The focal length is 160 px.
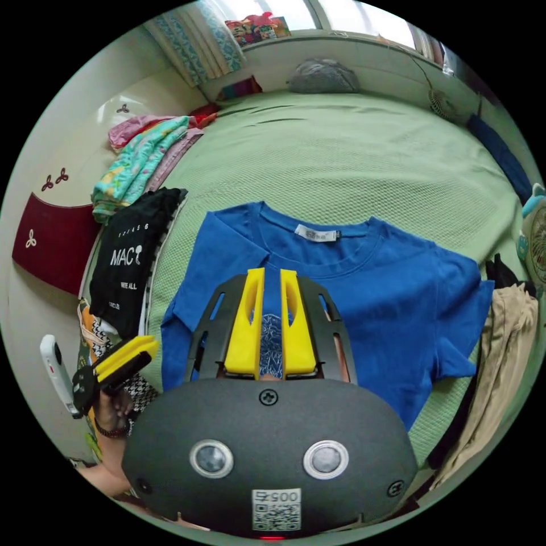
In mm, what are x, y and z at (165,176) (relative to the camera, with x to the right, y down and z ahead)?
(-430, -389, 462)

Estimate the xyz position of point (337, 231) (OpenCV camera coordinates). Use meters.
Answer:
(0.089, -0.063, 0.212)

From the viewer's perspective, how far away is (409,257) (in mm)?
174

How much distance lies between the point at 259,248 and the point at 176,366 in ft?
0.810

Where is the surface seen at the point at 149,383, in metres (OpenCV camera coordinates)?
(-0.293, 0.252, 0.248)

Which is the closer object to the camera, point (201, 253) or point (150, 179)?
point (201, 253)

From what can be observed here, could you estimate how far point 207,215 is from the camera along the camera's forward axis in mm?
269

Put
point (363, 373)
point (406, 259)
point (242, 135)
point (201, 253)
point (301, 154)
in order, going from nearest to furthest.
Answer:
point (363, 373) → point (406, 259) → point (201, 253) → point (301, 154) → point (242, 135)

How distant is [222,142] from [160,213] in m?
0.374

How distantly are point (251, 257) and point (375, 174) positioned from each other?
269 millimetres

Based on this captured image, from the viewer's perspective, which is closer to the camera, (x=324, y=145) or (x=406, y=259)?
(x=406, y=259)

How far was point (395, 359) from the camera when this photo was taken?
0.141 metres

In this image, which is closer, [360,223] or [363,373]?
[363,373]

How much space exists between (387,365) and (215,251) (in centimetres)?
29.6

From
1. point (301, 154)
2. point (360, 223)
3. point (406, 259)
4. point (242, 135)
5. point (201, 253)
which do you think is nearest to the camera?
point (406, 259)

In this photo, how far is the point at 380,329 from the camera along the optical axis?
0.156 meters

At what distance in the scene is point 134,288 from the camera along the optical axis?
24.4cm

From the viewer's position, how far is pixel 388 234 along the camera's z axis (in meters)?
0.193

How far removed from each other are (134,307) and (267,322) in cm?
27.9

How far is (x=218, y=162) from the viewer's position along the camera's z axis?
1.212 ft

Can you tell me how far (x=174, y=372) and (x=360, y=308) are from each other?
311mm

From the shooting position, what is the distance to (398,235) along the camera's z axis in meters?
0.188

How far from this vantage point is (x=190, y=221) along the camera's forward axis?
29.9 centimetres
